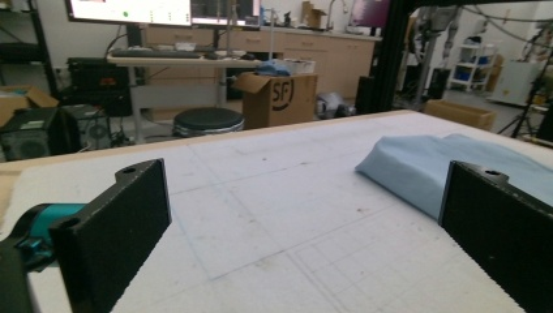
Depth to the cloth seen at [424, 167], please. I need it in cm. about 33.3 centimeters
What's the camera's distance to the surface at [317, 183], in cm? about 34.4 centimeters
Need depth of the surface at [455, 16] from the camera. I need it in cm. about 323.6 centimeters
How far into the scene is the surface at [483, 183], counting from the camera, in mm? about 78 millimeters
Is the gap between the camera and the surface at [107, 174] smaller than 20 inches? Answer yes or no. yes
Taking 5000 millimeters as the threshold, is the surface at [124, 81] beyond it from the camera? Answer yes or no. no
